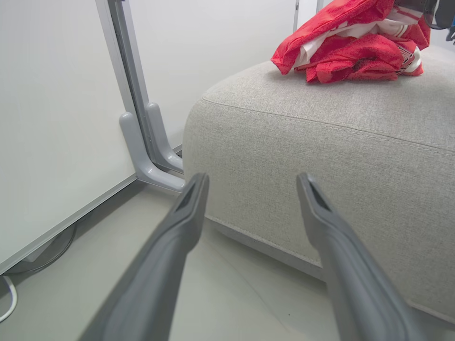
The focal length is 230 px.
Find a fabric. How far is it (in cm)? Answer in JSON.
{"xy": [359, 41], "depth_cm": 29.8}
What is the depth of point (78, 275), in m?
0.461
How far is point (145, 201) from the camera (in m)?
0.644
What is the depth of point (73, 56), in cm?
42.3
